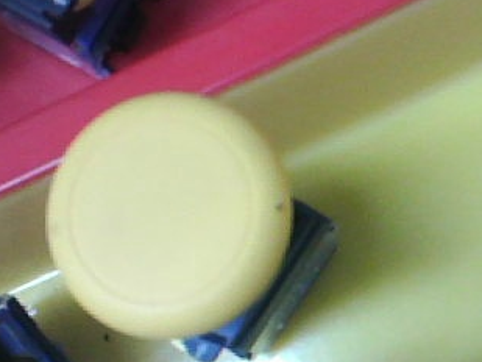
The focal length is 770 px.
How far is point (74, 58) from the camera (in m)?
0.191
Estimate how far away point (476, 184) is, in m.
0.189
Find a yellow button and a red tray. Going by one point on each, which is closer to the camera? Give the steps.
Yellow button: pixel (172, 194), depth: about 11.8 cm
Red tray: pixel (223, 35), depth: about 17.1 cm
Depths: 11.8 < 17.1
Answer: yellow button
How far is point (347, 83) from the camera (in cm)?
18.1
